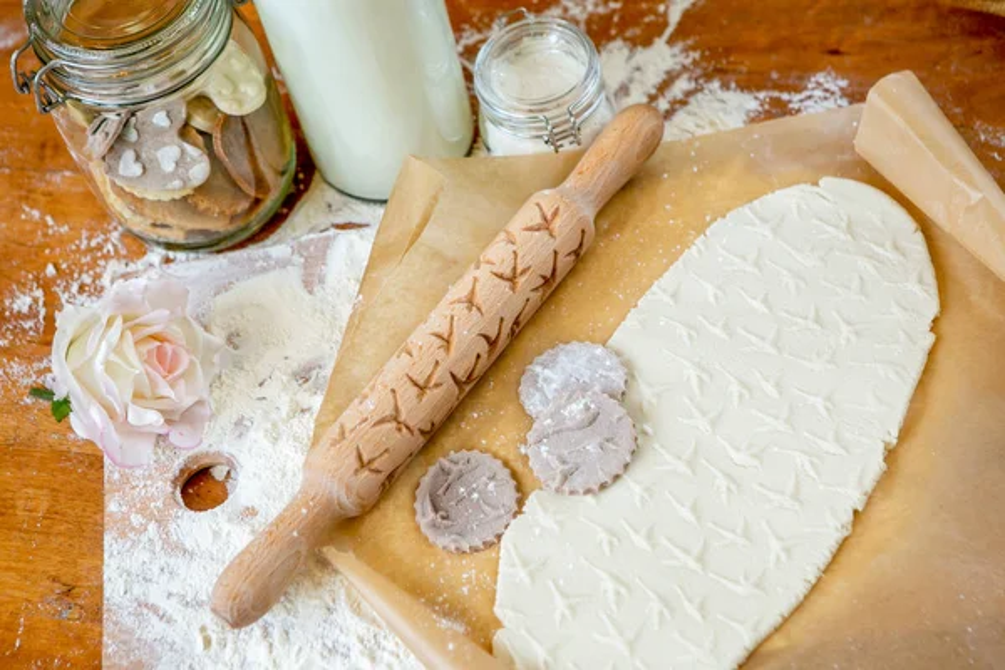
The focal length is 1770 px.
What depth does the camera see the embossed wooden rolling pin at?
[A] 20.6in
[B] 74.3in
[C] 39.2in
[D] 140.9in

C

Camera-to-small glass jar with sugar near (540, 87) range?
[A] 42.2in
[B] 26.1in
[C] 68.4in
[D] 110.9in

A

Could you estimate how far the white rose is from the camera?
[A] 19.3in
[B] 39.7in

B

Give me the depth of the small round biscuit near (572, 374).
[A] 87.1in
[B] 39.9in

B

Find the distance between the jar metal clasp near (36, 81) and the camera.
[A] 8.4in
[B] 18.2in
[C] 39.3in
[D] 84.9in

C

What depth would a depth sensor at the camera report for the spot at (650, 124)?
[A] 41.6in
[B] 22.5in

A

